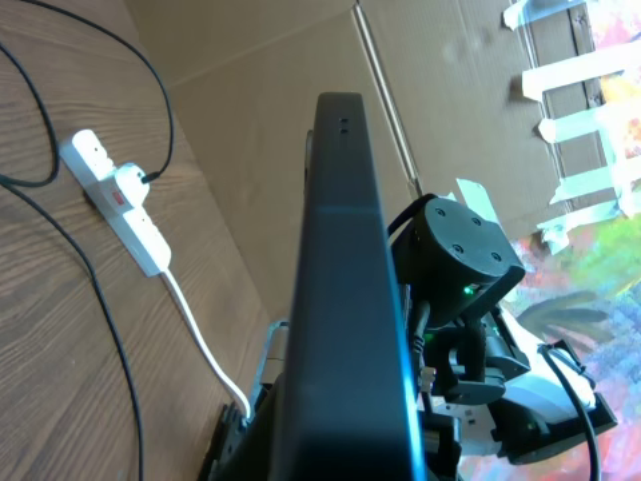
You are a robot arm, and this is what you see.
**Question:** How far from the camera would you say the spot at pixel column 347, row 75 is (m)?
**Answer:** 0.915 metres.

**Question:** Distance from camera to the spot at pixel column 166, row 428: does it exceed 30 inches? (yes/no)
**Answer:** no

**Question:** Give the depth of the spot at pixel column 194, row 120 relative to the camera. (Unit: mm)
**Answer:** The spot at pixel column 194, row 120 sits about 952 millimetres away.

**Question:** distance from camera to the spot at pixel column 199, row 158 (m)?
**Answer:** 0.974 metres.

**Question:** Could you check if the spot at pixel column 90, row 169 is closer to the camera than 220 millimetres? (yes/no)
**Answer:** no

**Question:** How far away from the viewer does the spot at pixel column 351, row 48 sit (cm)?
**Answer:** It's roughly 89.9 centimetres from the lens.

